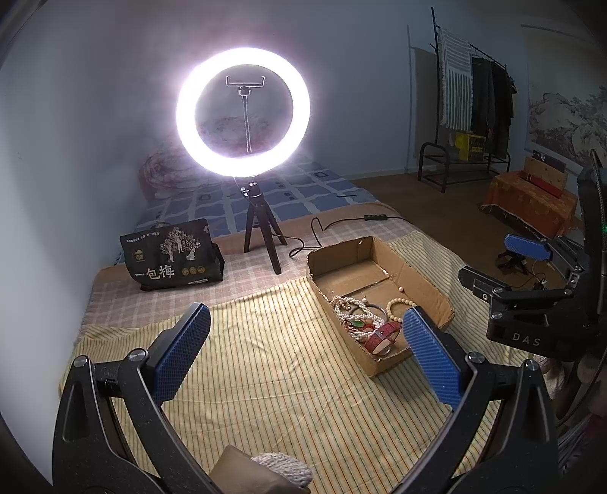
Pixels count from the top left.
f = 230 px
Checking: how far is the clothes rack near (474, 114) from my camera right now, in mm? 1560
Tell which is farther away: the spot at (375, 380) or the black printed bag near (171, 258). black printed bag near (171, 258)
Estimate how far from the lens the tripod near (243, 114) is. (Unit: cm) 38.0
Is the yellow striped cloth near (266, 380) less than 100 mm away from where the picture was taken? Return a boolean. False
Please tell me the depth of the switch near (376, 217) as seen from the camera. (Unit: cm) 67.8
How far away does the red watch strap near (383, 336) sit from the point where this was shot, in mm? 287
